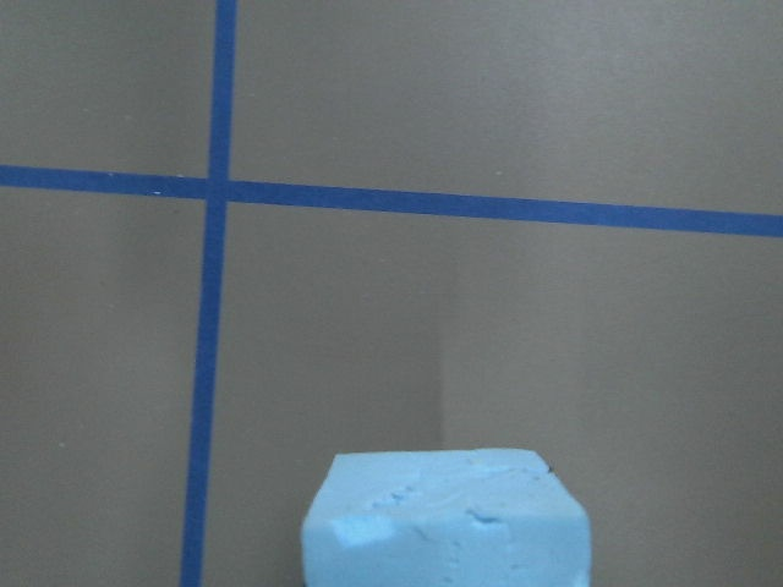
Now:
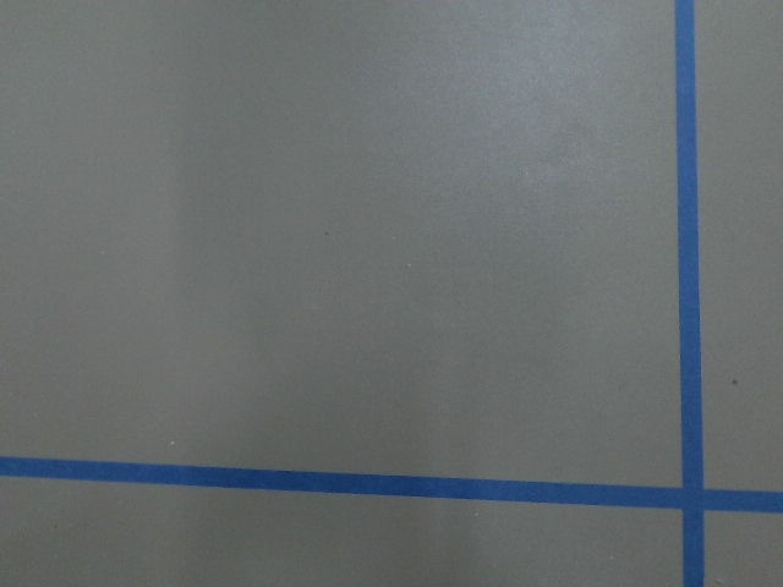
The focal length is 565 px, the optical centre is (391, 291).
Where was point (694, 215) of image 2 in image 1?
out of view
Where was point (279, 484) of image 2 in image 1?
[650, 225]
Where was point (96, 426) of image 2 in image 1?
[433, 157]
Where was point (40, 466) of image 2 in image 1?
[368, 201]
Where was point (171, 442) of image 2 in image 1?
[524, 176]
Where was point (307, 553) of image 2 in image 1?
[683, 299]
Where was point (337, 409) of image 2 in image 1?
[716, 143]
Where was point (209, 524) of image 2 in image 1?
[570, 266]
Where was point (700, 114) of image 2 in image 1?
out of view
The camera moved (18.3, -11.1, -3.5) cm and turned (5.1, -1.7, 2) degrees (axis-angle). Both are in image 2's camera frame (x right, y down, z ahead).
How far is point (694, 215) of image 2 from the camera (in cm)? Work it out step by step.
In image 1: out of view, so can't triangulate
Depth by eye ≈ 29.2 cm
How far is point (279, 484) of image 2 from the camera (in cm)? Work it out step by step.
In image 1: (650, 225)
Lens distortion: small
With the camera's turn undone = (650, 225) rotated by (-5.1, 1.7, -2) degrees = (667, 266)
Parallax in x = 667 - 279 = 388 px
Pixels from centre = 667 - 391 = 276 px
Depth = (focal length * move right - pixels from centre * move ahead) / parallax = (565 * 18.3 - 276 * (-3.5)) / 388 = (10339.5 - (-966)) / 388 = 11305.5 / 388 = 29.1 cm
